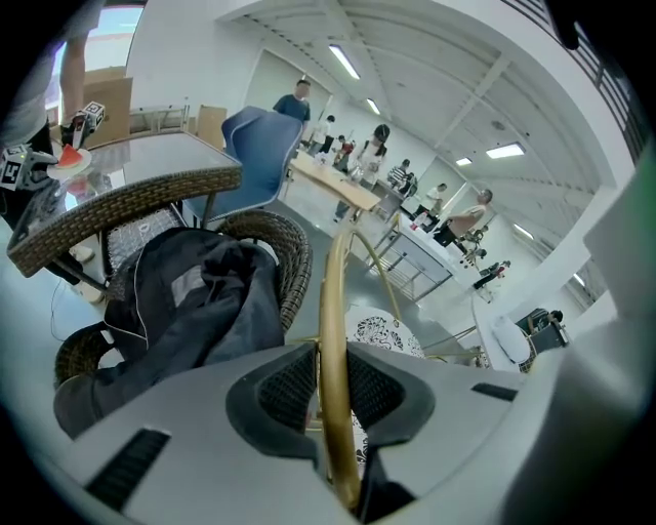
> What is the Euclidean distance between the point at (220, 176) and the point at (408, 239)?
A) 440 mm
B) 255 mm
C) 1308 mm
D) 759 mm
C
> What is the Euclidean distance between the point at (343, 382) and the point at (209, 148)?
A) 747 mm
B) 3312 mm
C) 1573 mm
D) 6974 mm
A
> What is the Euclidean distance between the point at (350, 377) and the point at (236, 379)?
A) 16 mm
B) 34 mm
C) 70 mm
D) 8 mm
C
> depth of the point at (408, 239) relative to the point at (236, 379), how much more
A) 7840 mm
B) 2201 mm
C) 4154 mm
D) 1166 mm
D
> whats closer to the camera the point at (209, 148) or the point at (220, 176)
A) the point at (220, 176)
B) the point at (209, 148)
A
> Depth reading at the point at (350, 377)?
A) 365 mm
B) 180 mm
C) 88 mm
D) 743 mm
C
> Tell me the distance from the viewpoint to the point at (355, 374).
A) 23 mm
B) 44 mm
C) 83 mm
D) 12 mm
C
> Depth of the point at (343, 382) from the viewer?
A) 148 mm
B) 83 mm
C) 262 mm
B
